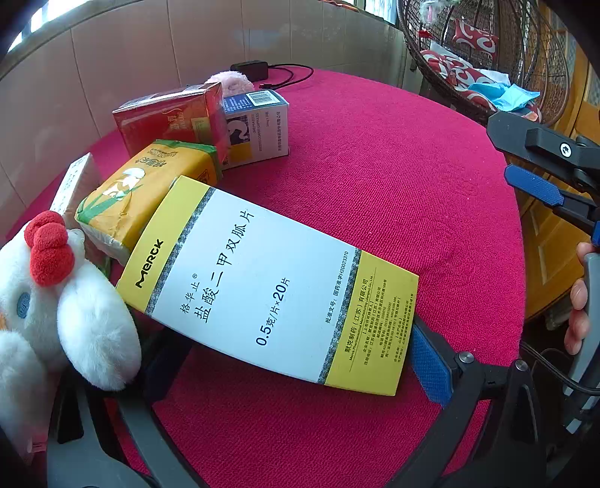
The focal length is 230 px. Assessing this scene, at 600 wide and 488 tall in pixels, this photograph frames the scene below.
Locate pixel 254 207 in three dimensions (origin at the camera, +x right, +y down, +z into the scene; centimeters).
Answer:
(-1.7, -1.6, 9.1)

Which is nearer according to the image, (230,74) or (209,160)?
(209,160)

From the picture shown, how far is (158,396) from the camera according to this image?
0.060 meters

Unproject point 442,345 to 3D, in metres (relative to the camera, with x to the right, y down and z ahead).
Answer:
(0.060, 0.041, 0.075)

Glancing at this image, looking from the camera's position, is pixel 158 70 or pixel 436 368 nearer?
pixel 436 368

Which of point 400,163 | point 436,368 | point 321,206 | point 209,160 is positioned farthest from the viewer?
point 400,163

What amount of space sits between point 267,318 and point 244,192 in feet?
0.404

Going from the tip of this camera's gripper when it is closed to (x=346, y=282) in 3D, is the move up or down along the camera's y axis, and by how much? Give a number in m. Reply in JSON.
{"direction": "up", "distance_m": 0.020}

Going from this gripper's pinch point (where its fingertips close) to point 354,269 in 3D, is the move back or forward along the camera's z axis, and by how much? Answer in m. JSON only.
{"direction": "back", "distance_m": 0.037}

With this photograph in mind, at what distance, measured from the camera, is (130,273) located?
0.067 m

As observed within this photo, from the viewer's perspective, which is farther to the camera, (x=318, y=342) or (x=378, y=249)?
(x=378, y=249)

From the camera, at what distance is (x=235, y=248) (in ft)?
0.272

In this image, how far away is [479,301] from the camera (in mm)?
116

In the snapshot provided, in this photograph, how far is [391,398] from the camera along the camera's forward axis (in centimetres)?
8.9

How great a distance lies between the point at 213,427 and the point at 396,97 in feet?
1.613

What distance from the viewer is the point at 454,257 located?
13.6cm

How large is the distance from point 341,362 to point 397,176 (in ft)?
0.559

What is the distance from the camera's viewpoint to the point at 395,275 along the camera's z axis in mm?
99

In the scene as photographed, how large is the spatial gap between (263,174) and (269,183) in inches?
0.57

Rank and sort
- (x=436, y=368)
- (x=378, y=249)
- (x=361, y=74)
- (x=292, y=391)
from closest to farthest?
1. (x=436, y=368)
2. (x=292, y=391)
3. (x=378, y=249)
4. (x=361, y=74)

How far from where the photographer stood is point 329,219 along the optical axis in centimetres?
15.7

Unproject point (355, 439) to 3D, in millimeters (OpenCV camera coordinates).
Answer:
(27, 90, 78)

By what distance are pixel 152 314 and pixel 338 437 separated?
9.6 cm

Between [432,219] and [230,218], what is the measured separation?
0.149 m

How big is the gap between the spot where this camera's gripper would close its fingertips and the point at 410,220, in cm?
10.3

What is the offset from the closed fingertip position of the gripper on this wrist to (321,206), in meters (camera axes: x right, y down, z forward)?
(0.018, -0.064, 0.035)

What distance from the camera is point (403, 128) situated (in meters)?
0.254
